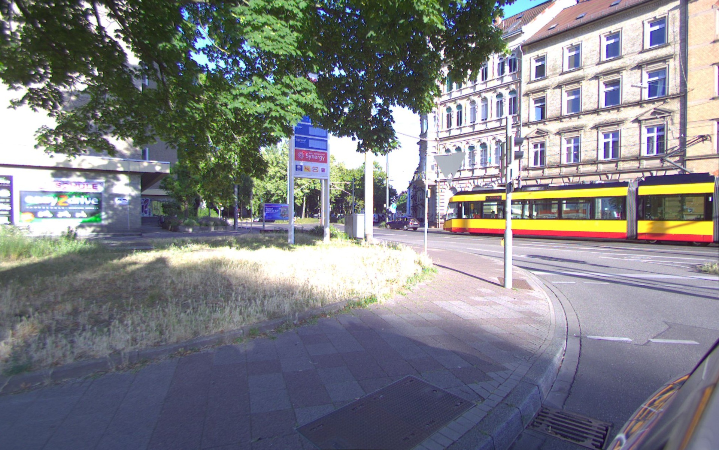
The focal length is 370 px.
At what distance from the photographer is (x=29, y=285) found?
5518mm

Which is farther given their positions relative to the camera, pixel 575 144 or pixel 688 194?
pixel 575 144

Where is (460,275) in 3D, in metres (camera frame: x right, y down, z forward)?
(2.47, 1.22, 8.68)

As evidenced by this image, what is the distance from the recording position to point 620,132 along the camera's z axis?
2771 cm

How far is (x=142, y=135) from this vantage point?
10.6 m

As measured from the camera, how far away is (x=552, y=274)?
31.6 ft

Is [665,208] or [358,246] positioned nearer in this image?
[358,246]

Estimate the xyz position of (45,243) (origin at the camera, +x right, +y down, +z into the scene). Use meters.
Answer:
(-8.33, 0.60, 10.01)

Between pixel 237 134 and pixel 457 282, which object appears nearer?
pixel 457 282

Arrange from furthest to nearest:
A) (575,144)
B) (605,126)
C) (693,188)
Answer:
(575,144), (605,126), (693,188)

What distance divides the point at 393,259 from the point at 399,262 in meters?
0.40

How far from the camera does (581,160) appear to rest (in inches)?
1138

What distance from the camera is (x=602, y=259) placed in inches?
479

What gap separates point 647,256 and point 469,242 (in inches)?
315

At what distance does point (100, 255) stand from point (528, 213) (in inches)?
917

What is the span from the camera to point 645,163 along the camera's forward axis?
2588 cm

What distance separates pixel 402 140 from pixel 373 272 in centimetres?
261

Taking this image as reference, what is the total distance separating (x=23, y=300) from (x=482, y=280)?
25.3ft

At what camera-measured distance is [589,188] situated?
21.6m

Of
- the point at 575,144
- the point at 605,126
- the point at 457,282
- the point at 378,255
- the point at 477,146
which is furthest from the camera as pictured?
the point at 477,146

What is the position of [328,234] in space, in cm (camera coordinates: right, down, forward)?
(-111, 55, 1559)

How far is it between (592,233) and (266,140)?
20082 millimetres

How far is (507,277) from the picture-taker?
7.80 metres
